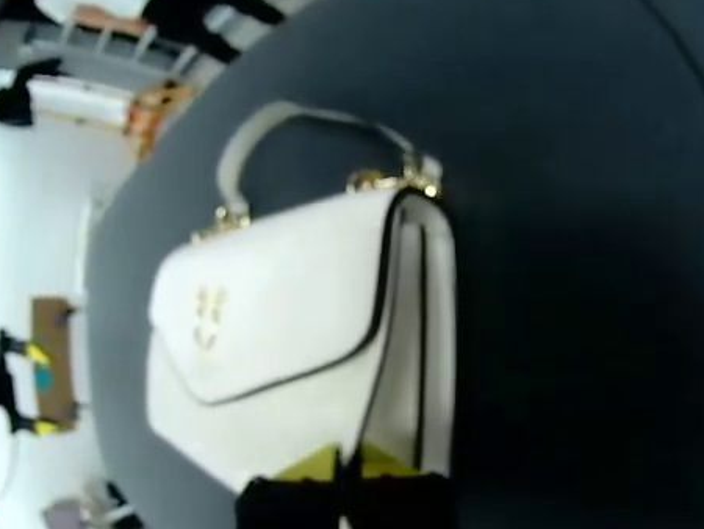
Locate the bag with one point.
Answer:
[283,335]

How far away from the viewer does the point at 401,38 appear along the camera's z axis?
0.175 m

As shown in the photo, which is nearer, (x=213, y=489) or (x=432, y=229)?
(x=432, y=229)

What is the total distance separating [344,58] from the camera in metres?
0.201

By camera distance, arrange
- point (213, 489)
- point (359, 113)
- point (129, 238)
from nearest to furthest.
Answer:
point (359, 113) → point (213, 489) → point (129, 238)

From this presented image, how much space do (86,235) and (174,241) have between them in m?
2.616

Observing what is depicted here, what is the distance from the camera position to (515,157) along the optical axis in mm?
127

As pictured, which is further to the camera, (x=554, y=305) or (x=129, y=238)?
(x=129, y=238)

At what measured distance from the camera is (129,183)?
525mm

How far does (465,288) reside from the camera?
134 mm

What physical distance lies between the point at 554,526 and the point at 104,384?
0.787 metres

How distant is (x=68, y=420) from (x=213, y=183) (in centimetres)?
222.8

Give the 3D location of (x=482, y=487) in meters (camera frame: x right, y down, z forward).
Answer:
(0.057, 0.092, 0.110)

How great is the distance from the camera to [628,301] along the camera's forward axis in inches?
3.60

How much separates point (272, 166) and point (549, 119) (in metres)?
0.178

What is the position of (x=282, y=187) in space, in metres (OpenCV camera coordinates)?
(-0.046, -0.053, 0.216)

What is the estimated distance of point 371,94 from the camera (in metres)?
0.181

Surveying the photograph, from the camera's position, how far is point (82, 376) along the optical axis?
72.13 inches
